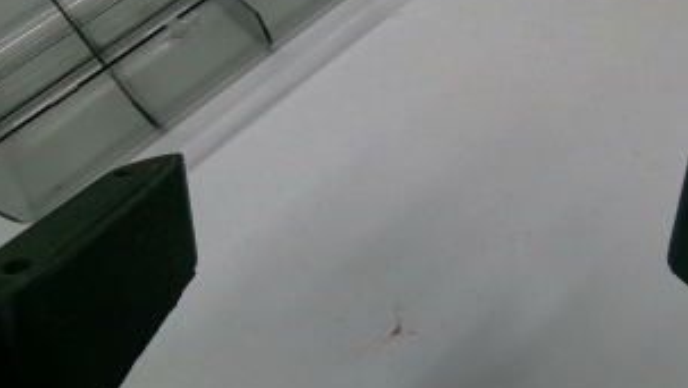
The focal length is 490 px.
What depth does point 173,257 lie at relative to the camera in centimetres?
8.9

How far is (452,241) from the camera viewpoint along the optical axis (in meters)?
0.168

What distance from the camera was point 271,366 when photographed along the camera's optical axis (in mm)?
167

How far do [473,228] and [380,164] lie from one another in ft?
0.142

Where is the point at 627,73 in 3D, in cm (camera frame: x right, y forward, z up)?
(11.0, 17.7, 4.6)

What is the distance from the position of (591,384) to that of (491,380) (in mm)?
29

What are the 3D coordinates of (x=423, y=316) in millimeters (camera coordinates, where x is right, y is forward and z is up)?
(26, 160, -40)

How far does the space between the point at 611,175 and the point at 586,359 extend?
6.3cm

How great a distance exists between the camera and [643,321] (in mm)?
142

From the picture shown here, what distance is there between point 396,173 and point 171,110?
0.340 ft

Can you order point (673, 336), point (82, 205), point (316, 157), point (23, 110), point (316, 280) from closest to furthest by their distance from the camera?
point (82, 205) → point (673, 336) → point (316, 280) → point (316, 157) → point (23, 110)

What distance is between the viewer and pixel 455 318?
0.158 m

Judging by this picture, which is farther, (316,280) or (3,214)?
(3,214)

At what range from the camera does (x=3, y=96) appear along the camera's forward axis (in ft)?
0.833

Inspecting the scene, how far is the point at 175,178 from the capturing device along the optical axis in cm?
8.8

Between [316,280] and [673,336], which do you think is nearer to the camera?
[673,336]

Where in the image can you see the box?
[119,39]

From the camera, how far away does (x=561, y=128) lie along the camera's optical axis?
175mm
